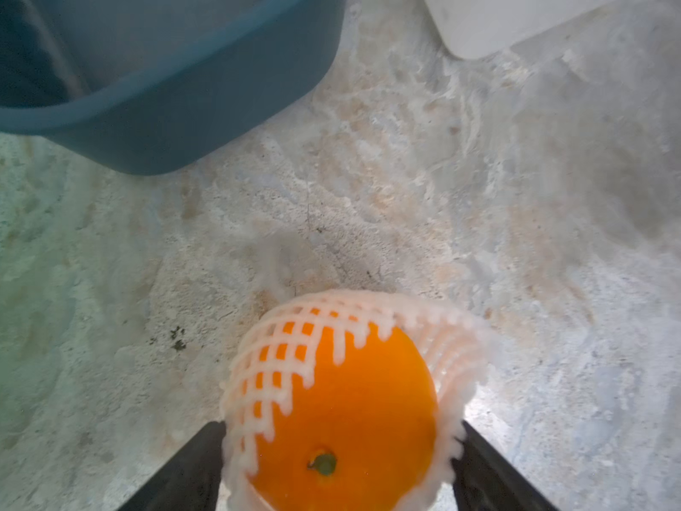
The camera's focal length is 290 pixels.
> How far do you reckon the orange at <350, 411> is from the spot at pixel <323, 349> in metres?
0.018 m.
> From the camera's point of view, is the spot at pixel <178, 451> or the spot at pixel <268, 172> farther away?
The spot at pixel <268, 172>.
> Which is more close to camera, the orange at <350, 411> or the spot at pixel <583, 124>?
The orange at <350, 411>.
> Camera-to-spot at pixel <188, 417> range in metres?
0.130 m.
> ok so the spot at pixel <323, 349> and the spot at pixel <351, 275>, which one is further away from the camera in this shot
The spot at pixel <351, 275>.
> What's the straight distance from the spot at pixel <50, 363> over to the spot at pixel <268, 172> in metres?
0.130 m.
